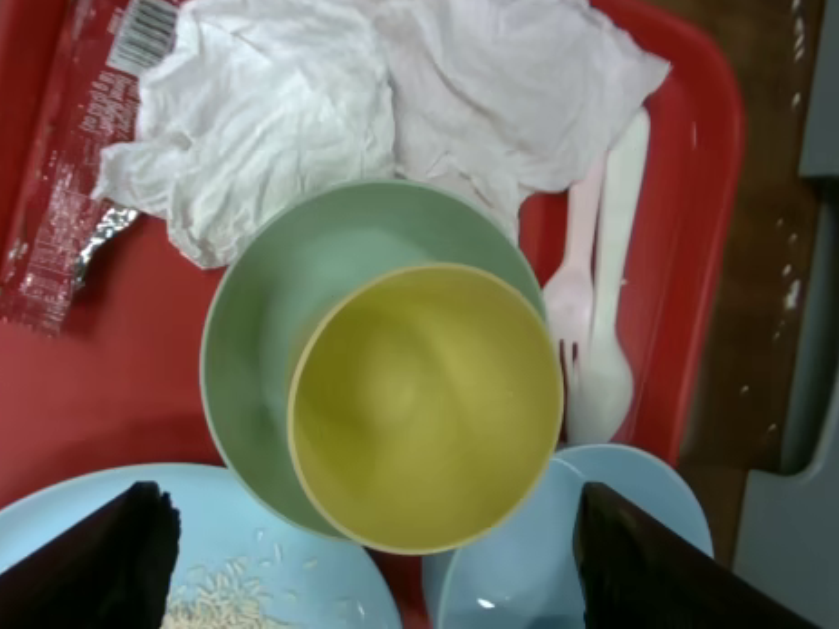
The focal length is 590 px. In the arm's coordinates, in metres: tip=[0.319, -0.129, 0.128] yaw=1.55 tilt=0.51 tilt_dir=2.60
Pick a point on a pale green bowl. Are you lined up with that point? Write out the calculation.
Pale green bowl: pixel (377, 227)
Spot straight below the gripper: (308, 427)
Error right in the image ≈ 0.035 m
Error up in the image ≈ 0.061 m
Image right, in the arm's axes = (cos(yaw), sin(yaw)) = (cos(1.55), sin(1.55)) = (0.021, 1.000)
Image up, in the arm's axes = (-sin(yaw), cos(yaw)) = (-1.000, 0.021)
Move = error right × image right + error up × image up = 0.035 × (0.021, 1.000) + 0.061 × (-1.000, 0.021) = (-0.060, 0.036) m
New position = tip + move = (0.319, -0.129) + (-0.060, 0.036) = (0.259, -0.093) m
Length of the move = √((-0.060)² + 0.036²) = 0.070 m
Lined up (within 0.02 m)? 0.070 ≥ 0.02, so no
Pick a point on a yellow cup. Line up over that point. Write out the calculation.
Yellow cup: pixel (424, 403)
Spot straight below the gripper: (308, 427)
Error right in the image ≈ 0.055 m
Error up in the image ≈ -0.007 m (as if seen from straight overhead; perspective puts the point's pixel above the landing spot)
Image right, in the arm's axes = (cos(yaw), sin(yaw)) = (cos(1.55), sin(1.55)) = (0.021, 1.000)
Image up, in the arm's axes = (-sin(yaw), cos(yaw)) = (-1.000, 0.021)
Move = error right × image right + error up × image up = 0.055 × (0.021, 1.000) + (-0.007) × (-1.000, 0.021) = (0.008, 0.055) m
New position = tip + move = (0.319, -0.129) + (0.008, 0.055) = (0.327, -0.074) m
Length of the move = √(0.008² + 0.055²) = 0.056 m
Lined up to begin with (within 0.02 m)? 0.056 ≥ 0.02, so no
